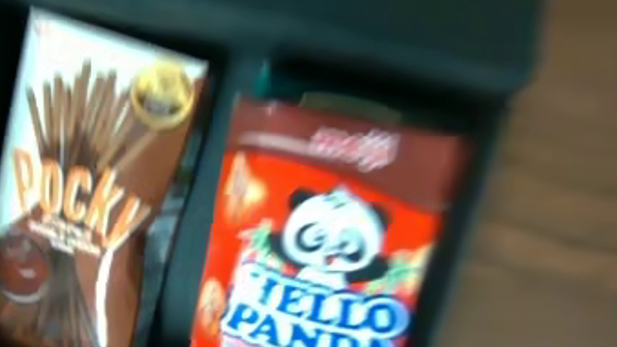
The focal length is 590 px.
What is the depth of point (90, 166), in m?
0.240
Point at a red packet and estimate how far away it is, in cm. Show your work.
Position in the image: (337, 184)
Endpoints: (201, 287), (407, 333)
Span in the image = √((407 − 201)² + (333 − 287)²) = 211 px
Actual span ≈ 7.2 cm
Distance = focal length × actual span / span in the image = 590 × 7.2 / 211 = 20.1 cm
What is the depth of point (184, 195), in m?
0.256
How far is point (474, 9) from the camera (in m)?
0.180
